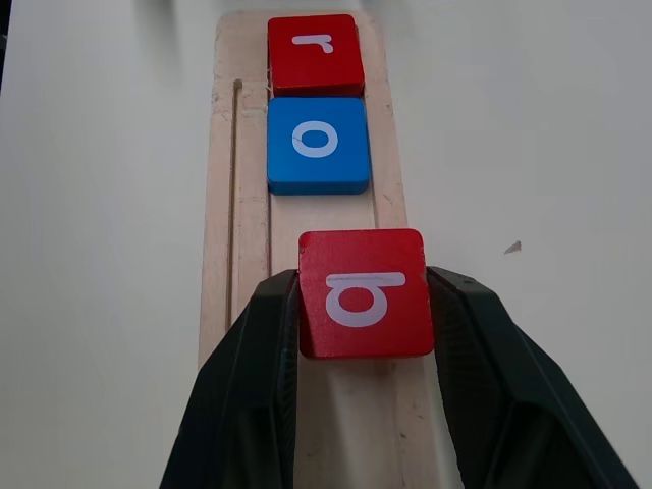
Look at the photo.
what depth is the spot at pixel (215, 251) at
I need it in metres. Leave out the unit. 0.115
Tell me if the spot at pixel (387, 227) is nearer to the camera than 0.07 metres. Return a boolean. false
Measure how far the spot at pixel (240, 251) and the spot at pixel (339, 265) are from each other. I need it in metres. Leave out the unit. 0.034
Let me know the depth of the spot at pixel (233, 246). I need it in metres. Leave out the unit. 0.116
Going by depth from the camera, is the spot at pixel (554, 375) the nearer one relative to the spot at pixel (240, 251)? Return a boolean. true
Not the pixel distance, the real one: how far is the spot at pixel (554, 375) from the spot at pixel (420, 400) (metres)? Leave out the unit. 0.046
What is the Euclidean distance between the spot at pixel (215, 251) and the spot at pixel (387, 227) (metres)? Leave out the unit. 0.050
